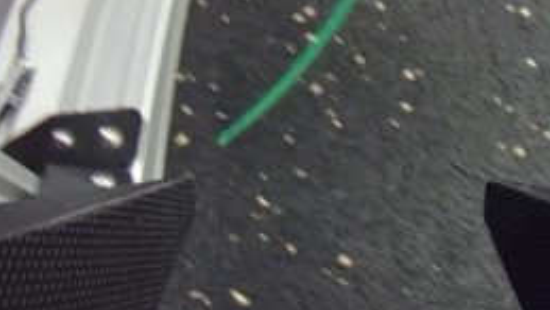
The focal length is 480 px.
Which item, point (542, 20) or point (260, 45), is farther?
point (260, 45)

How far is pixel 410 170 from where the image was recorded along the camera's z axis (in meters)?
0.258

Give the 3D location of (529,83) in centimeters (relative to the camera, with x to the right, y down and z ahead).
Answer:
(14.9, -3.8, 25.4)

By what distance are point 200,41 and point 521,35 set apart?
219mm

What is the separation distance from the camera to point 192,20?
34.7 centimetres

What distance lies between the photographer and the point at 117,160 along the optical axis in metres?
0.278

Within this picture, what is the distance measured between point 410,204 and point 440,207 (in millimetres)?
16

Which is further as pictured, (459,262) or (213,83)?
(213,83)

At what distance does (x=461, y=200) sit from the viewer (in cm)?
24.3

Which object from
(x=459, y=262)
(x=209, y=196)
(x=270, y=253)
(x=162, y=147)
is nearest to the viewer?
(x=459, y=262)

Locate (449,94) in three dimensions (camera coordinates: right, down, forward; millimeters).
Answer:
(101, -34, 268)

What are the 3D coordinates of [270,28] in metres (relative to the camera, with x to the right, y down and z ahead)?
(-0.004, -0.086, 0.324)

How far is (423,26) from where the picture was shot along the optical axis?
0.953 ft

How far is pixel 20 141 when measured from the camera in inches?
11.85

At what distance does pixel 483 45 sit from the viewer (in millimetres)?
273

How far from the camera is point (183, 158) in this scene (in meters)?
0.302

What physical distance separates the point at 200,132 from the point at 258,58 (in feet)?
0.205

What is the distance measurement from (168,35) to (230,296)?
0.613 ft

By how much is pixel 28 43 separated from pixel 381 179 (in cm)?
34.9

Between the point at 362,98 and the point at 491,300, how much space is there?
0.454 ft

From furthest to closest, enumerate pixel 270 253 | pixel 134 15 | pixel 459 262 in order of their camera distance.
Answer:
1. pixel 134 15
2. pixel 270 253
3. pixel 459 262

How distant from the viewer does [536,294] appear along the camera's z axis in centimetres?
7.9

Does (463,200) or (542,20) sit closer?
(463,200)
